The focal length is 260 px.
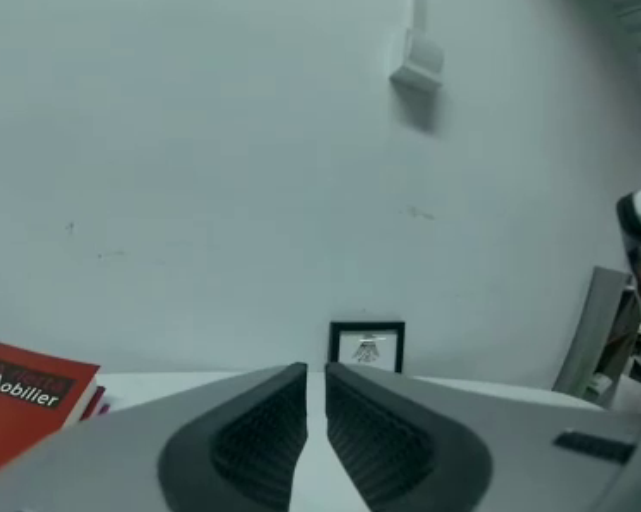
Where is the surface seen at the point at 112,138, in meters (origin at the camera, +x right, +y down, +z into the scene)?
(-0.305, -0.170, 0.296)

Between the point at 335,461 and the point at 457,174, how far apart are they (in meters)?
0.522

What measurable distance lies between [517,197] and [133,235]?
0.788 metres

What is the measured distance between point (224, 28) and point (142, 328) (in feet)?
1.631

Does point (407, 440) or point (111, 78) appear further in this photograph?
point (111, 78)

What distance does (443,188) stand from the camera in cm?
46.8

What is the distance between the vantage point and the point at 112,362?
36.0 cm

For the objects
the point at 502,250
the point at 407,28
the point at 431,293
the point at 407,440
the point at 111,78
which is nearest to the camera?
the point at 407,440

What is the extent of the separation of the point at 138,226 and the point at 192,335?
7.60 inches

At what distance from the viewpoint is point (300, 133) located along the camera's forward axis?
37.4cm

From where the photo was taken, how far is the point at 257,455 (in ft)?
0.247

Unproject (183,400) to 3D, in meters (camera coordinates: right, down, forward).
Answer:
(-0.046, 0.051, 0.077)

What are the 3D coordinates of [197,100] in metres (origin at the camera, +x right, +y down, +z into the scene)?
(-0.180, -0.227, 0.320)

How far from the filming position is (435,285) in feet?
1.672

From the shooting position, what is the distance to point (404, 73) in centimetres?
36.8

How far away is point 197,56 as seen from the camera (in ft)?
0.992

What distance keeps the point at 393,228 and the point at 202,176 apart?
1.077 ft

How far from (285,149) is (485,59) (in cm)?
50.3

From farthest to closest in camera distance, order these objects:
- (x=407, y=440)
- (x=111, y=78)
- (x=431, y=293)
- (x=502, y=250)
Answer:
(x=502, y=250) → (x=431, y=293) → (x=111, y=78) → (x=407, y=440)

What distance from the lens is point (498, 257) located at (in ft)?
1.817

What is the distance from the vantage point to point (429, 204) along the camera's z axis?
46.6 centimetres

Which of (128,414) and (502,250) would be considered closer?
(128,414)

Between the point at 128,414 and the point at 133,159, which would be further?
the point at 133,159
